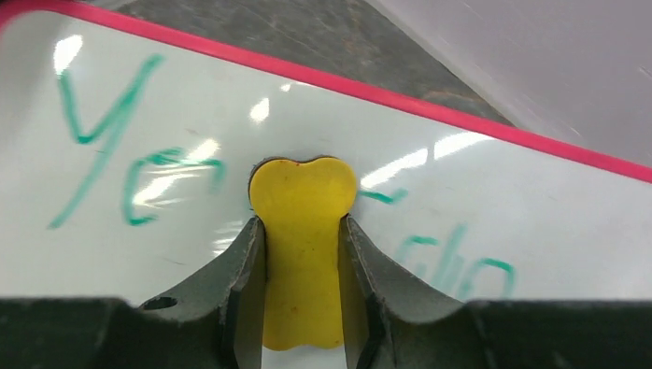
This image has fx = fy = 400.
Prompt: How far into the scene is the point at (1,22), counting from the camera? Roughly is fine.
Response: 14 cm.

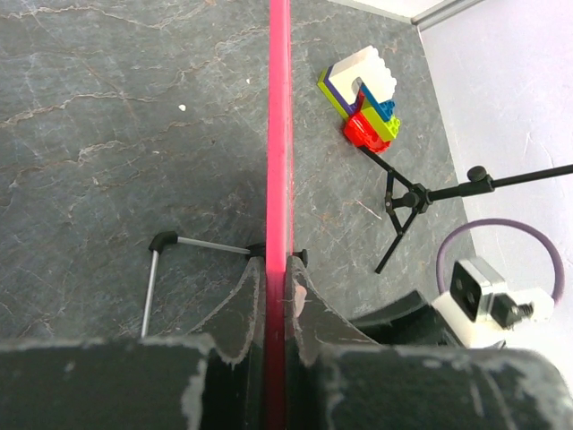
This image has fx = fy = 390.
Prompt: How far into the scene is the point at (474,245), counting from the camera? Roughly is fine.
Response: 86 cm.

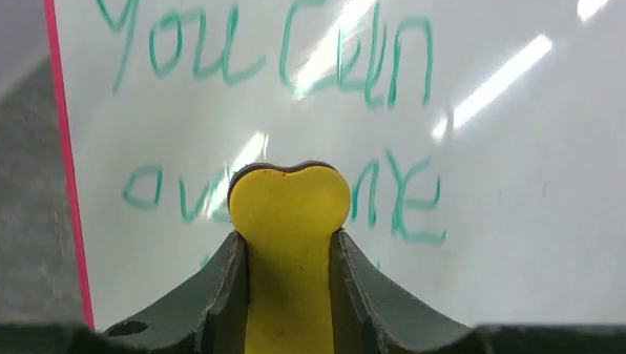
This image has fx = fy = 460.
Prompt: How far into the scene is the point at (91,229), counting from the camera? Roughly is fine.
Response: 29 cm.

